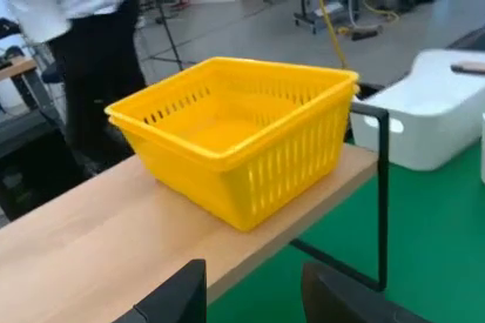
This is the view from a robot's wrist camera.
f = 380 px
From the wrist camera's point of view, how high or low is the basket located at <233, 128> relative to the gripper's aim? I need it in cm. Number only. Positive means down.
-1.2
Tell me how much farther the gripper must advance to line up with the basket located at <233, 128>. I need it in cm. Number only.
24.4
